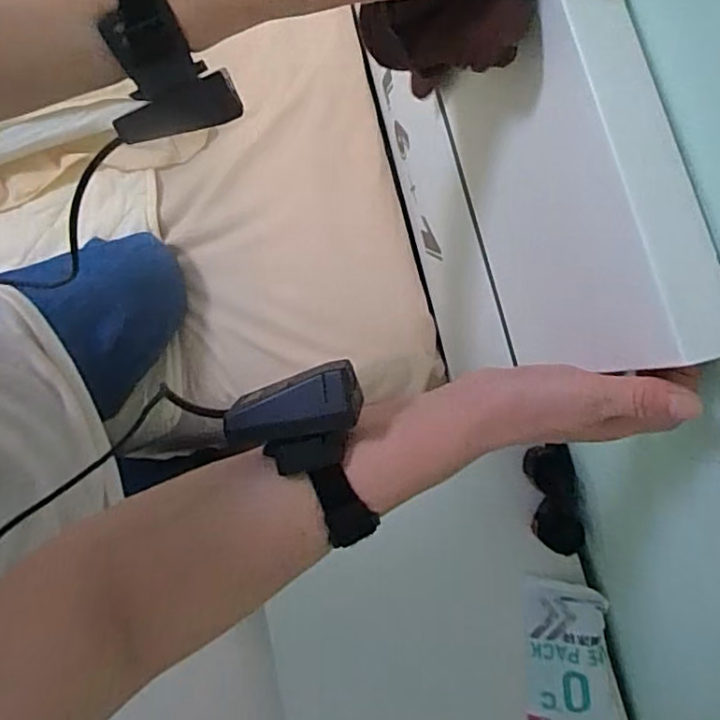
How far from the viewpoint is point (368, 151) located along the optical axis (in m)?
0.78

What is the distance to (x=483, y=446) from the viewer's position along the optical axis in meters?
0.32

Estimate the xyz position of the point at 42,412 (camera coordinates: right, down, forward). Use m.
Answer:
(-0.303, 0.043, 0.592)

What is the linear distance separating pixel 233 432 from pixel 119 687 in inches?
4.63

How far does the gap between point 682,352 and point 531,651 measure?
59.3 cm

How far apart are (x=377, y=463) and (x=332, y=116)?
1.999ft

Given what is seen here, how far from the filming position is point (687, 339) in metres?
0.29

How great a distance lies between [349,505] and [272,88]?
0.66m

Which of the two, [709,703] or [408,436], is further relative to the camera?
[709,703]

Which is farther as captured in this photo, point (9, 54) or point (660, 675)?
point (660, 675)

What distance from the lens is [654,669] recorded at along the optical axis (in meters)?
0.74

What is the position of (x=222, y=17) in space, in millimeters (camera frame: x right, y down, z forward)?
(-74, -184, 288)

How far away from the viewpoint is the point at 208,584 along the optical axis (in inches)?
12.29

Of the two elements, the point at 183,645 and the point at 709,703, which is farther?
the point at 709,703

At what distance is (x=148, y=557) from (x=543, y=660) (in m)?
0.61

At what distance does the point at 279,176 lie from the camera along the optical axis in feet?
2.62

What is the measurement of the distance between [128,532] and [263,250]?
535 millimetres

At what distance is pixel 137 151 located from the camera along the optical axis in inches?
32.08

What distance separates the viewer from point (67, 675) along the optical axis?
0.932ft

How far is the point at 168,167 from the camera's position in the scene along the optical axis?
0.82 meters

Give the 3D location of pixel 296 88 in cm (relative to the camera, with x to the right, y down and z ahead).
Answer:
(-9.0, -38.9, 77.7)
